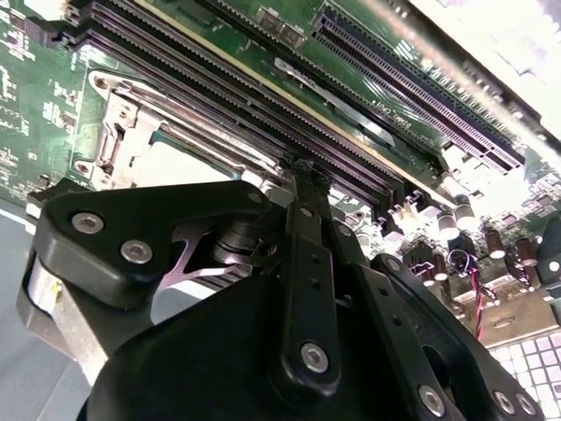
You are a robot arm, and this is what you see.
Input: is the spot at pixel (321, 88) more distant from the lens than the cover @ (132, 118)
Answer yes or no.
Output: no
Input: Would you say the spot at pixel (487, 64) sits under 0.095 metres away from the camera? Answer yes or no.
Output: yes
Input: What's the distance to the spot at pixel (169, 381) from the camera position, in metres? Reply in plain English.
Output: The spot at pixel (169, 381) sits 0.055 metres from the camera.
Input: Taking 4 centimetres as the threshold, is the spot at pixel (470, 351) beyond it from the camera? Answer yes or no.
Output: yes
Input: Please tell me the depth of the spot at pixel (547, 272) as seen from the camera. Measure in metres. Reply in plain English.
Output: Along the camera's viewing axis, the spot at pixel (547, 272) is 0.159 metres out.
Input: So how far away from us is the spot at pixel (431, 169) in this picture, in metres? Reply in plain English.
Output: The camera sees the spot at pixel (431, 169) at a depth of 0.125 metres.
